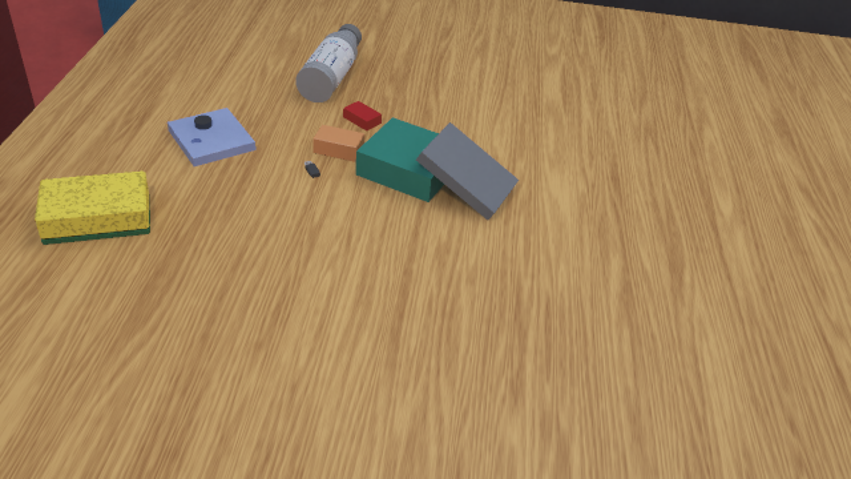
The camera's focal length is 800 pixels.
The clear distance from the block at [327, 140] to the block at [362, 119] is 3.2 cm.
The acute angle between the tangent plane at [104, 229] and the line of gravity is 1 degree.
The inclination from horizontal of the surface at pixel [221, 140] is 0 degrees.
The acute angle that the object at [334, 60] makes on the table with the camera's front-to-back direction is 10 degrees.
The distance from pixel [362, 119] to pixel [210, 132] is 16.1 cm.
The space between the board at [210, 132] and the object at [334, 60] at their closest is 8.3 cm.
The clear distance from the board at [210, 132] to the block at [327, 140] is 5.9 cm.
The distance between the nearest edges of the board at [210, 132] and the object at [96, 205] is 6.0 cm.
